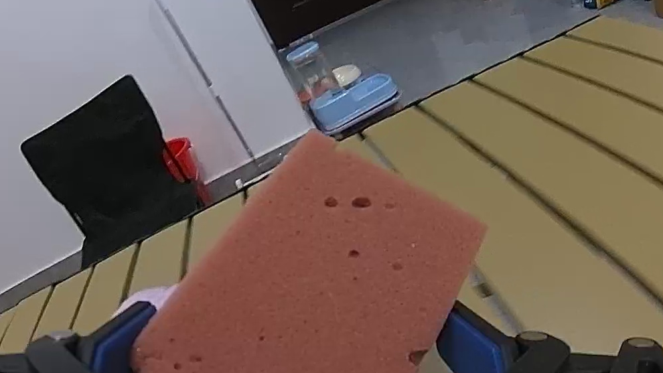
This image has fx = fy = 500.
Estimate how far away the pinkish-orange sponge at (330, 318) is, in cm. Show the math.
Actual size ≈ 6.1 cm
Opposite edges: (209, 252), (416, 366)
Apparent size = √((416 − 209)² + (366 − 252)²) = 236 px
Distance = focal length × actual size / apparent size = 500 × 6.1 / 236 = 12.9 cm
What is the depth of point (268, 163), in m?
1.695
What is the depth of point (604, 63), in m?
0.348
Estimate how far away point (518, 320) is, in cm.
20.0
